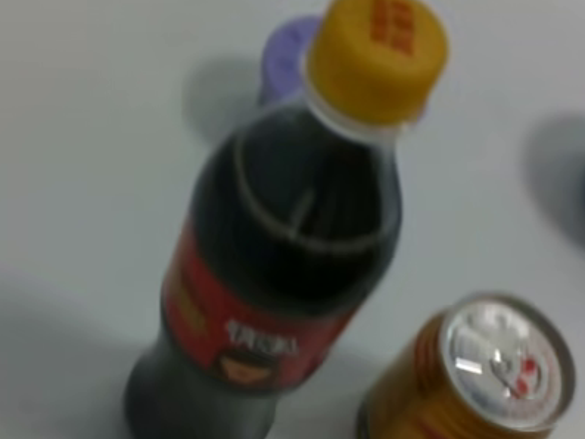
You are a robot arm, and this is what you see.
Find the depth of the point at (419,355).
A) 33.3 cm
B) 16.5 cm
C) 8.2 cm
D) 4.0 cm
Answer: A
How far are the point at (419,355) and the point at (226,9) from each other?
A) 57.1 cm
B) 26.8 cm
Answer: B
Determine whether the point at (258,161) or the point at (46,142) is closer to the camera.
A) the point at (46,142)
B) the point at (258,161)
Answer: B
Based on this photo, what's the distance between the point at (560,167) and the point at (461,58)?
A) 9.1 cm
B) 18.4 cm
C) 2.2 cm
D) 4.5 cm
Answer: A
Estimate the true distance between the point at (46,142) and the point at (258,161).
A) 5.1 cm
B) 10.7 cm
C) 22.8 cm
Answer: C
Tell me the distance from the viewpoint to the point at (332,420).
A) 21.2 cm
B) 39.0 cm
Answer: B
